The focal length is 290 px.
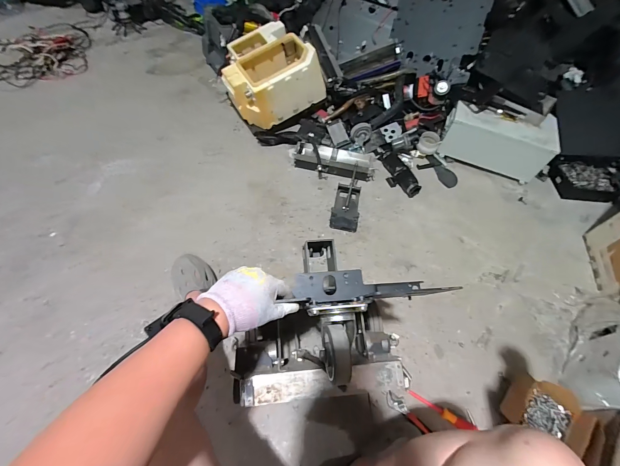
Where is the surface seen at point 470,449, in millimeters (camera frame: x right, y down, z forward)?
(242, 326, 444)

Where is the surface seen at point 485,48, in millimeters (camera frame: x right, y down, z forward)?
(790, -831, 1322)

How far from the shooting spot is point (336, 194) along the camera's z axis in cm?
122.8

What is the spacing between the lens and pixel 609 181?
122.5 centimetres

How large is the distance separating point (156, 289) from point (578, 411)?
1.280 metres

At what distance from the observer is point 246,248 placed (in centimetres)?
107.4

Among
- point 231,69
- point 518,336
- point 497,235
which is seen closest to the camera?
point 518,336

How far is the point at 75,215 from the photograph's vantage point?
45.05 inches

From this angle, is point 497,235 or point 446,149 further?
point 446,149

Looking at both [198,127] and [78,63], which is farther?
[78,63]

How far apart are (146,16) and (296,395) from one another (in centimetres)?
252.3

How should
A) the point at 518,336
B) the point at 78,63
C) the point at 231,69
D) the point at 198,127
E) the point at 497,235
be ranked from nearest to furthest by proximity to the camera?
the point at 518,336
the point at 497,235
the point at 231,69
the point at 198,127
the point at 78,63

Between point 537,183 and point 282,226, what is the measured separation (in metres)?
1.145

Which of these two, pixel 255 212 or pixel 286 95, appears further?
pixel 286 95

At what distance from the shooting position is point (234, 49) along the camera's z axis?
141.3 centimetres

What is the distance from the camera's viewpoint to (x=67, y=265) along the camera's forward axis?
100.2cm

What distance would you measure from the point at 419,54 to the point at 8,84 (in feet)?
7.237

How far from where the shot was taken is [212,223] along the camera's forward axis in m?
1.123

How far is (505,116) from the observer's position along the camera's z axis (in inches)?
49.06

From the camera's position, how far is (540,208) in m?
1.271

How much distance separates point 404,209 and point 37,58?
89.71 inches

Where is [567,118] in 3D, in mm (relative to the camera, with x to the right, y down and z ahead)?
(1241, -551, 1415)

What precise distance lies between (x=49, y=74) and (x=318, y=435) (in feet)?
7.330
